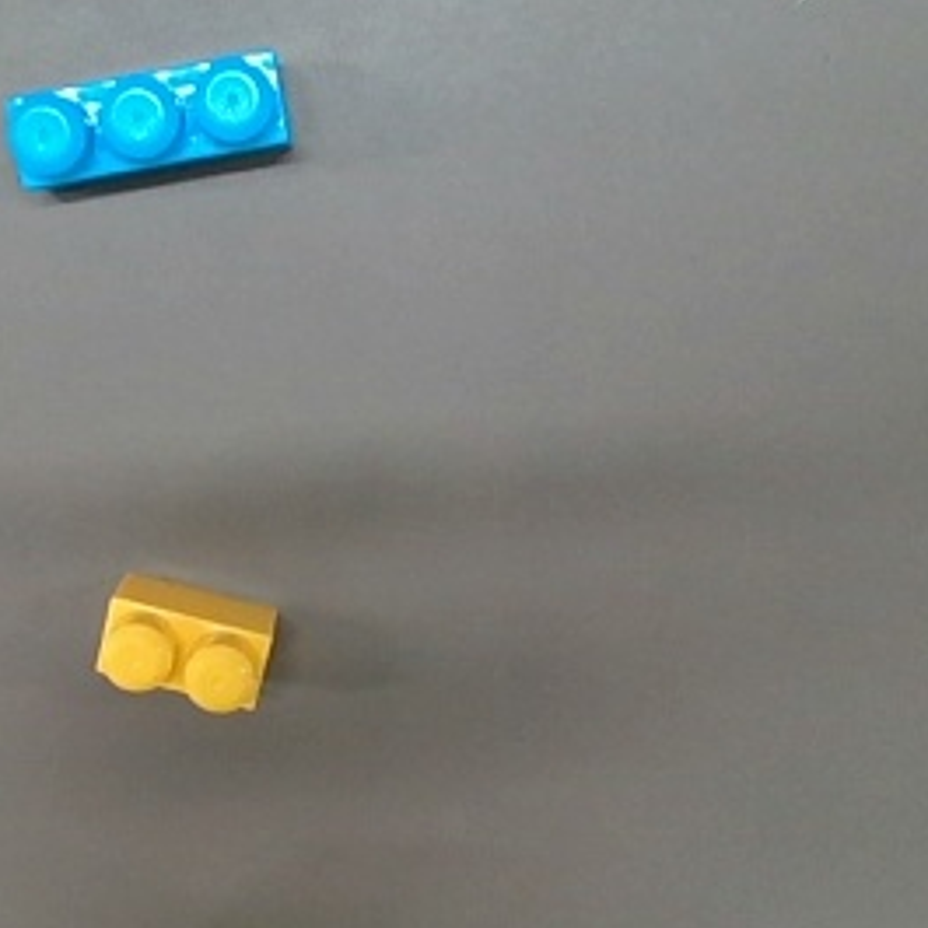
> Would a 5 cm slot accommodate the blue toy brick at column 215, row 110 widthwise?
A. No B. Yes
B. Yes
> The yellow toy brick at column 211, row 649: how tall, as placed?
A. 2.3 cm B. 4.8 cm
B. 4.8 cm
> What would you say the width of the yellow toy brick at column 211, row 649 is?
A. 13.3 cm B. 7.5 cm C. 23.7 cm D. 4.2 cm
D. 4.2 cm
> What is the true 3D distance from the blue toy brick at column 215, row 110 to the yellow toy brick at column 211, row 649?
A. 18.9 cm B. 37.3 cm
A. 18.9 cm
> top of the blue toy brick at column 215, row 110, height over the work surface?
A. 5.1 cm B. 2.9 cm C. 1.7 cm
A. 5.1 cm
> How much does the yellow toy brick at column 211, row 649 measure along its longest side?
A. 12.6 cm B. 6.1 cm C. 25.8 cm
B. 6.1 cm
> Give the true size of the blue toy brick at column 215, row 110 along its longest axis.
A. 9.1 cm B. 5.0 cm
A. 9.1 cm
